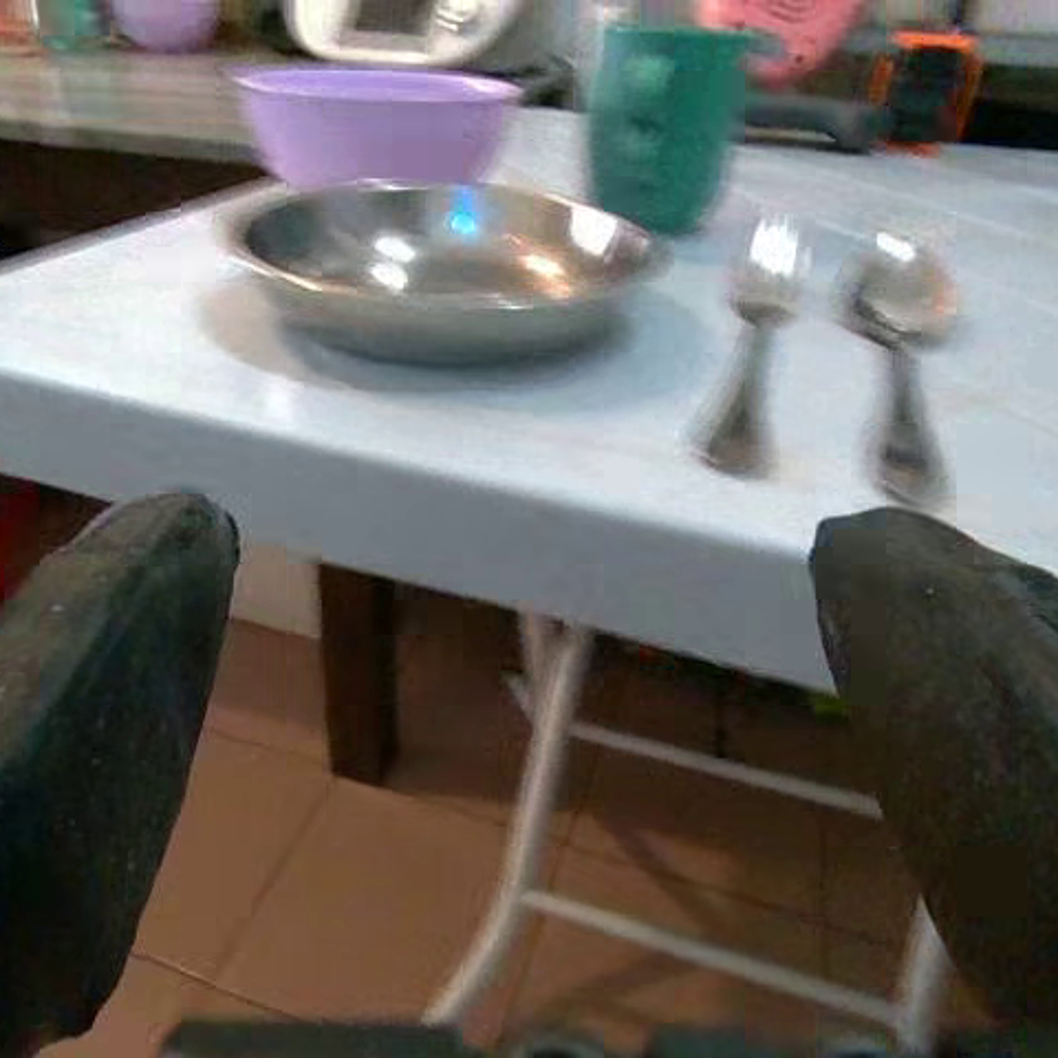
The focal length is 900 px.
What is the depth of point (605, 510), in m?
0.212
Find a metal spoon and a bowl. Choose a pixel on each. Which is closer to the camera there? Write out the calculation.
Metal spoon: pixel (768, 274), depth ≈ 34.9 cm
Bowl: pixel (327, 122), depth ≈ 38.9 cm
Compare the depths: 34.9 < 38.9
Closer: metal spoon
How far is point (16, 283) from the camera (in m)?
0.346
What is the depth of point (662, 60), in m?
0.385
